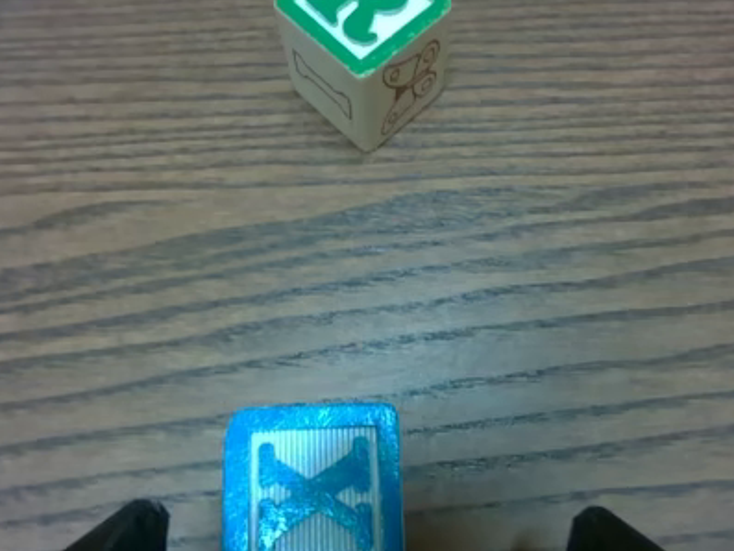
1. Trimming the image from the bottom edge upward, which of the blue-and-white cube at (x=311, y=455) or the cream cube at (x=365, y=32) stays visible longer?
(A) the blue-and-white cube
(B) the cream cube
(B) the cream cube
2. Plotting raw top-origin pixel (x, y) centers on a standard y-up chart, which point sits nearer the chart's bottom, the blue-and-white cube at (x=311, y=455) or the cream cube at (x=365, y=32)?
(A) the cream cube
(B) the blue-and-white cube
(A) the cream cube
